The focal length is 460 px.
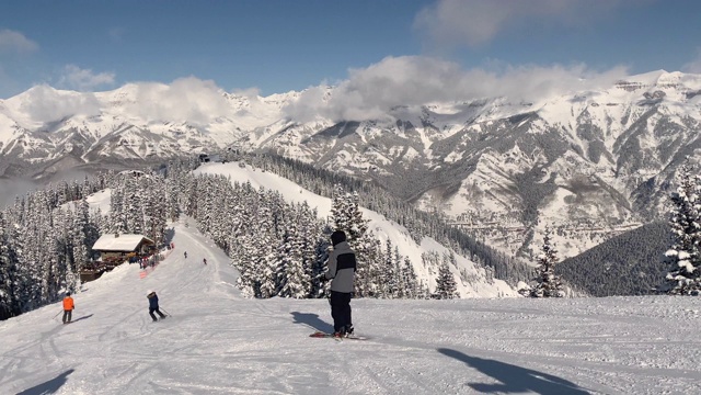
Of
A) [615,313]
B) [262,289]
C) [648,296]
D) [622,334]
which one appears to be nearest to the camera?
[622,334]

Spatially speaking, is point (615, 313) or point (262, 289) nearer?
point (615, 313)

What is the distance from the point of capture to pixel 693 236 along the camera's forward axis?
29797 mm

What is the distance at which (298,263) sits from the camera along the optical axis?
45500 mm

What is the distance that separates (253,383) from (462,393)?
433 centimetres

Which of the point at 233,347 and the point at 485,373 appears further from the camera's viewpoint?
the point at 233,347

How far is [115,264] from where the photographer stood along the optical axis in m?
78.7

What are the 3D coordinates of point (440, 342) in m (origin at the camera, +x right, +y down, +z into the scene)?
(2.32, 3.72, 11.80)

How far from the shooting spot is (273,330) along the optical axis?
1525cm

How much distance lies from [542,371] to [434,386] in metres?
2.20

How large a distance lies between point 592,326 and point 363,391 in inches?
274

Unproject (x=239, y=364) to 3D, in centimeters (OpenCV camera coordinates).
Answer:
(-270, 406, 1120)

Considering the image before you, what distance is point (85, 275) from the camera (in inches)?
2921

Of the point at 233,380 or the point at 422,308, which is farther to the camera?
the point at 422,308

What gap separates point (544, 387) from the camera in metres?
7.82

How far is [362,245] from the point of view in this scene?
41375 millimetres

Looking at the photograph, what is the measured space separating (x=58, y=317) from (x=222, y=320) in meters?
16.5

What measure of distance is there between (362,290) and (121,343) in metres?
27.9

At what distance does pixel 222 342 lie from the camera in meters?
14.2

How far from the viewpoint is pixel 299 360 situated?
11008 mm

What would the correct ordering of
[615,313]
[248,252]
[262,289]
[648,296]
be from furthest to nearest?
[248,252]
[262,289]
[648,296]
[615,313]

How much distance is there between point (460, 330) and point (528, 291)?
4215cm

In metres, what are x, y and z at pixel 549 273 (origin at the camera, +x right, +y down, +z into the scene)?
(18.69, 7.16, 43.25)
